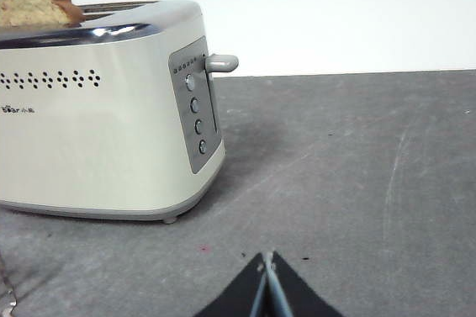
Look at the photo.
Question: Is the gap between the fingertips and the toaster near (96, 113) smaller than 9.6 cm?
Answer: no

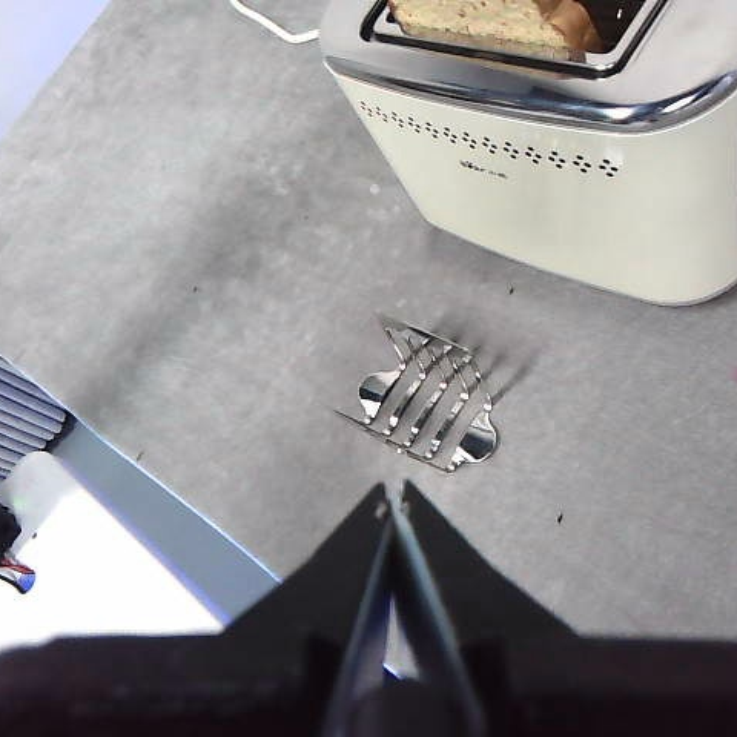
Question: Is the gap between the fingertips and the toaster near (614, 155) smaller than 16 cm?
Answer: no

